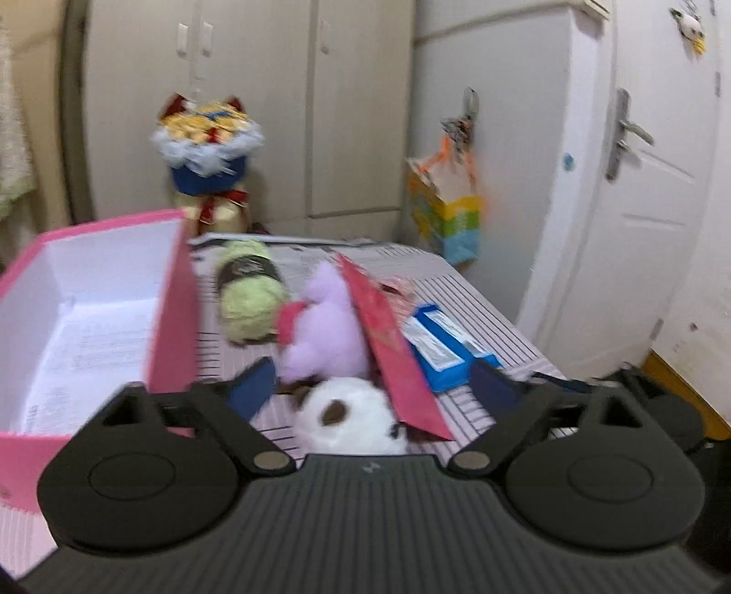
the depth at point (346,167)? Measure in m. Looks like 1.090 metres.
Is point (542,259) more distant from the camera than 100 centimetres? No
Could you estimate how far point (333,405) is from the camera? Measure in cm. Its depth is about 18.7 centimetres.
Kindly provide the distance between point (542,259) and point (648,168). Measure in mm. About 449 millimetres.
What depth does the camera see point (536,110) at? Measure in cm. About 59.7 centimetres.
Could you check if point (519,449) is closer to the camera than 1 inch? No
